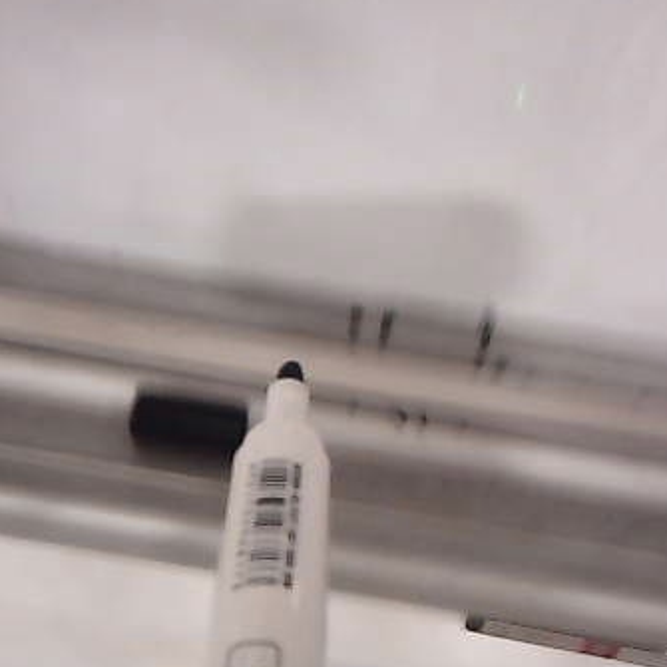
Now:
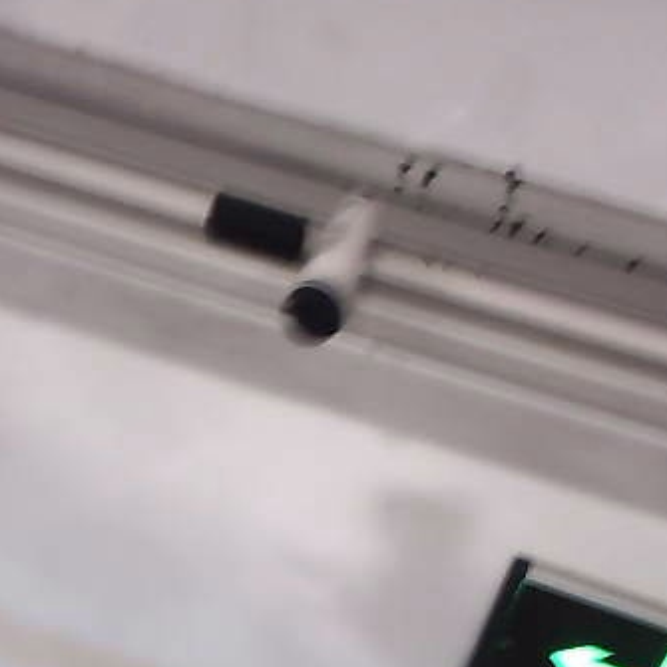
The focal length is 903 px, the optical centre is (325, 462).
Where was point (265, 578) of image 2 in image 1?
hidden
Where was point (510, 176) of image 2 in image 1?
[481, 326]
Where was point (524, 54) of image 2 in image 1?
[487, 193]
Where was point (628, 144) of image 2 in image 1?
[625, 277]
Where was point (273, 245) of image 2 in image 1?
[217, 448]
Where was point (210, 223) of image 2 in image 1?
[134, 429]
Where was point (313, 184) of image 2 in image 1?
[250, 346]
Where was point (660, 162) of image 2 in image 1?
[665, 293]
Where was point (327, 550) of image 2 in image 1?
hidden
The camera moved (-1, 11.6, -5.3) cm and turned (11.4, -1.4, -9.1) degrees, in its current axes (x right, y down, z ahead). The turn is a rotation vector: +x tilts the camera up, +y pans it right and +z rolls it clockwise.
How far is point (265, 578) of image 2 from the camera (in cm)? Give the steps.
Match in image 1: hidden, so can't triangulate
Depth ~ 58.8 cm
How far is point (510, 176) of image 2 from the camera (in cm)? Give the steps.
Match in image 1: (481, 326)
Lens distortion: small
With the camera's turn undone = (481, 326) rotated by (-11.4, 1.4, 9.1) degrees = (508, 534)
Disparity in y = 534 - 176 = 358 px
Pixels from centre = 534 - 462 = 72 px
Depth = (focal length * move down - pixels from centre * move ahead) / disparity = (903 * 11.6 - 72 * (-5.3)) / 358 = (10474.8 - (-381.6)) / 358 = 10856.4 / 358 = 30.3 cm
